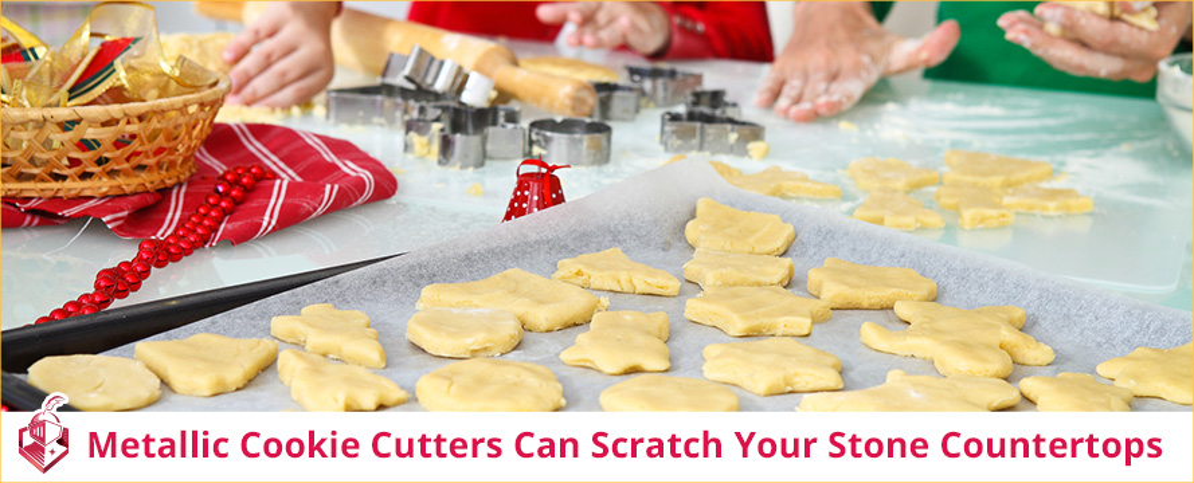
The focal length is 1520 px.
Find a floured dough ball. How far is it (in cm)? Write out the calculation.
Pixel: (490, 387)
Edge pixels: (415, 387), (563, 388)
Size in the image = √((563 − 415)² + (388 − 387)²) = 148 px
Real size ≈ 6.1 cm
Depth = focal length × real size / size in the image = 1520 × 6.1 / 148 = 62.6 cm
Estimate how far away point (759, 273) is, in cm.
77.6
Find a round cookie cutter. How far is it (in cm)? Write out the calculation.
Pixel: (571, 141)
Edge pixels: (531, 137), (609, 145)
Size in the image = √((609 − 531)² + (145 − 137)²) = 78 px
Real size ≈ 5.1 cm
Depth = focal length × real size / size in the image = 1520 × 5.1 / 78 = 99.4 cm
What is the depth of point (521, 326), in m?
0.701
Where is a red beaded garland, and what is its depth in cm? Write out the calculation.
Pixel: (168, 246)
Edge pixels: (36, 321), (267, 171)
Size in the image = √((267 − 36)² + (321 − 171)²) = 275 px
Real size ≈ 14.1 cm
Depth = focal length × real size / size in the image = 1520 × 14.1 / 275 = 77.9 cm
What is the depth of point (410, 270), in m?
0.744
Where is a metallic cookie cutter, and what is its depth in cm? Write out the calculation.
Pixel: (707, 133)
Edge pixels: (660, 130), (762, 137)
Size in the image = √((762 − 660)² + (137 − 130)²) = 102 px
Real size ≈ 7.1 cm
Depth = focal length × real size / size in the image = 1520 × 7.1 / 102 = 105.8 cm
